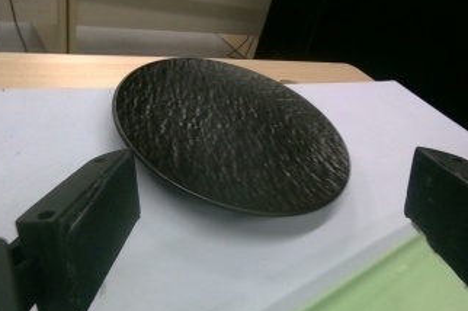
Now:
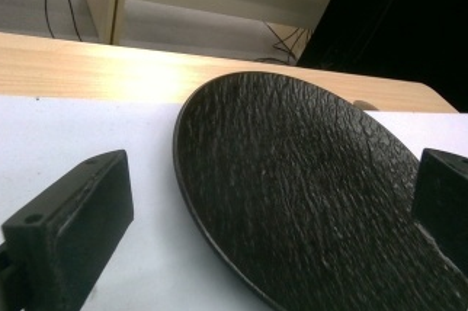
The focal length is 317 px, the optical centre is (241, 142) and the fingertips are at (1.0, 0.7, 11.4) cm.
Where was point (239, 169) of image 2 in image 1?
[168, 124]
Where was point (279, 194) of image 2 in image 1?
[202, 138]
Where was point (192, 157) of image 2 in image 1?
[128, 115]
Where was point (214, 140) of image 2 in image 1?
[147, 106]
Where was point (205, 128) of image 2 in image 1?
[139, 98]
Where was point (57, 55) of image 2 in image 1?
[14, 64]
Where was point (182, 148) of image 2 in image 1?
[119, 109]
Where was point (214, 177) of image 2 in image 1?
[147, 128]
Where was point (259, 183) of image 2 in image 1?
[185, 132]
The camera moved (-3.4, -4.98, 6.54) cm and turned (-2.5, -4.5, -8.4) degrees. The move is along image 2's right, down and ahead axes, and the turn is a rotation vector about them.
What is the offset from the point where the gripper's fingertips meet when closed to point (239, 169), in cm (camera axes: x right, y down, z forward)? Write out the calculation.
Match in image 1: (168, 124)
Lens distortion: small
With the camera's turn undone = (168, 124) rotated by (2.5, 4.5, 8.4) degrees = (198, 102)
Disparity in y = 102 - 169 = -67 px
Pixels from centre = 102 - 142 = -40 px
Depth = (focal length × move down - pixels from centre × move ahead) / disparity = (317 × (-4.98) - (-40) × 6.54) / (-67) = (-1578.66 - (-261.6)) / (-67) = -1317.06 / (-67) = 19.7 cm
Right of the camera = (x - centre x) × depth / focal length = (239 - 241) × 19.7 / 317 = -0.1 cm
Down from the camera = (y - centre y) × depth / focal length = (169 - 142) × 19.7 / 317 = 1.7 cm
From the fingertips = (right, down, depth) - fingertips = (-0.1, 1.7, 19.7) - (1.0, 0.7, 11.4) = (-1.1, 1.0, 8.3) cm
Would the fingertips close on that exact spot? no
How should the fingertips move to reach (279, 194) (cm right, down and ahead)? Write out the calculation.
Match in image 1: (202, 138)
Lens distortion: small
With the camera's turn undone = (202, 138) rotated by (2.5, 4.5, 8.4) degrees = (229, 120)
Disparity in y = 120 - 194 = -74 px
Pixels from centre = 120 - 142 = -22 px
Depth = (focal length × move down - pixels from centre × move ahead) / disparity = (317 × (-4.98) - (-22) × 6.54) / (-74) = (-1578.66 - (-143.88)) / (-74) = -1434.78 / (-74) = 19.4 cm
Right of the camera = (x - centre x) × depth / focal length = (279 - 241) × 19.4 / 317 = 2.3 cm
Down from the camera = (y - centre y) × depth / focal length = (194 - 142) × 19.4 / 317 = 3.2 cm
From the fingertips = (right, down, depth) - fingertips = (2.3, 3.2, 19.4) - (1.0, 0.7, 11.4) = (1.3, 2.5, 8.0) cm
Would the fingertips close on that exact spot? no
